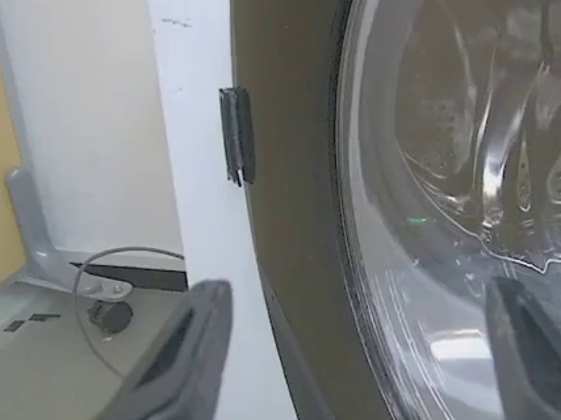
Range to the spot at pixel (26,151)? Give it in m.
1.153 meters
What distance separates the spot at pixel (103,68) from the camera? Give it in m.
1.070 meters
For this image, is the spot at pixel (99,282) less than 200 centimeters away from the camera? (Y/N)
Y
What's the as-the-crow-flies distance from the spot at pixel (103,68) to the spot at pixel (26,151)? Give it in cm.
21.1 centimeters
